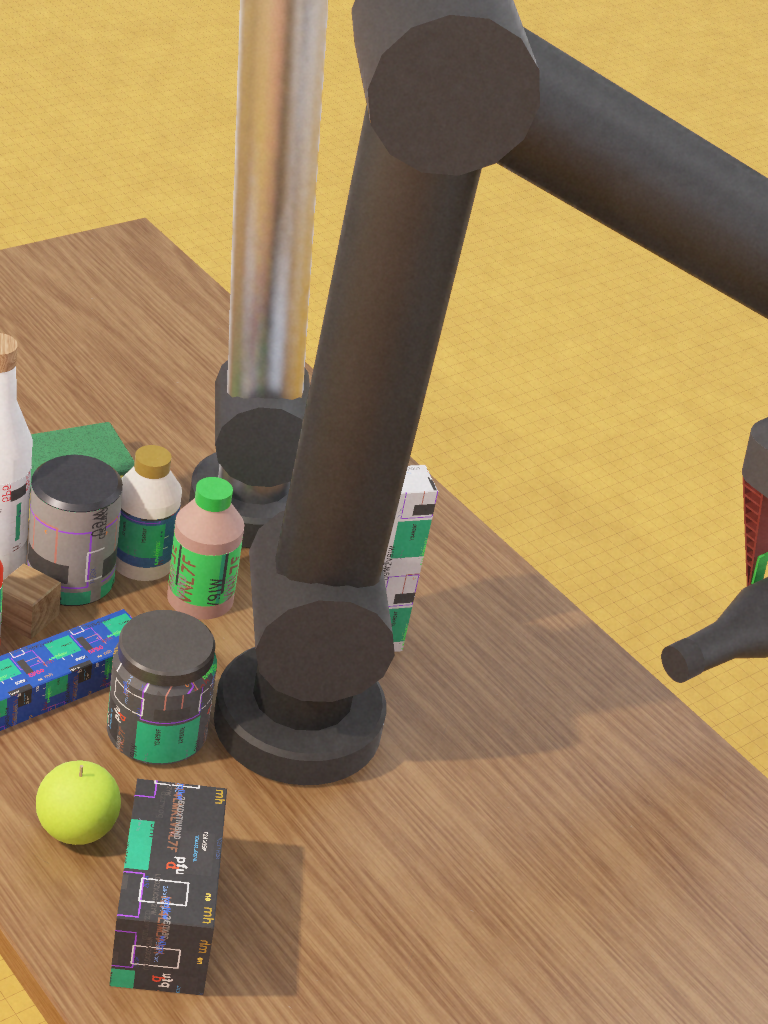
What's the depth to the surface at column 338, row 179? Give it in m.
Answer: 3.75
which one is more distant the box at column 169, row 888 or the can at column 75, row 526
Answer: can
Estimate depth: the block at column 29, row 601. Give it in m.
Answer: 1.48
